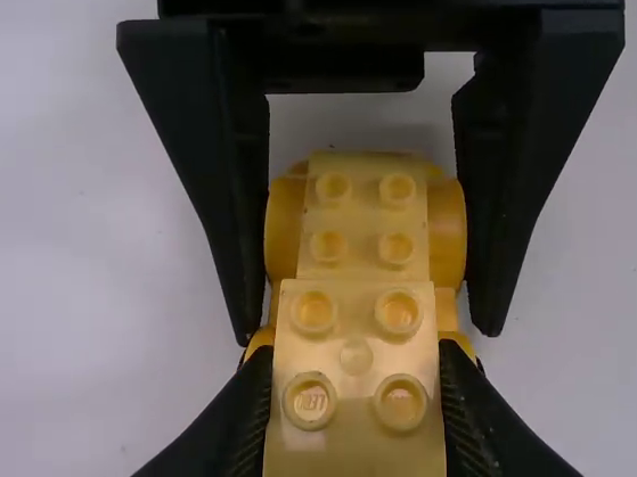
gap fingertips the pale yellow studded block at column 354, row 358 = 1.3 cm
